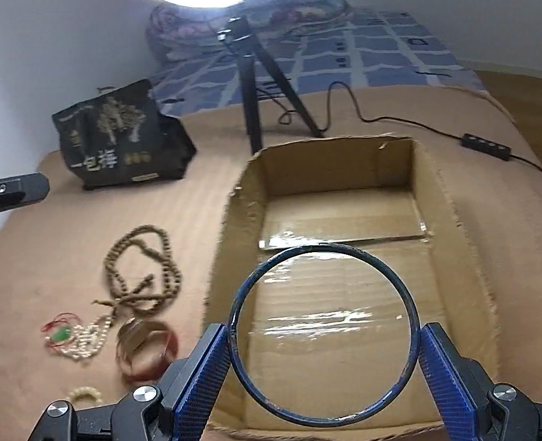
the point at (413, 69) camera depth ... 0.619 meters
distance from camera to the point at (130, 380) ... 0.242 meters
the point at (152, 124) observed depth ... 0.407 meters
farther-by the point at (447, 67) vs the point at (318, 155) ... 0.286 meters
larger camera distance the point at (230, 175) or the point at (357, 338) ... the point at (230, 175)
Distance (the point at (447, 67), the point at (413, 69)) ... 0.088 meters
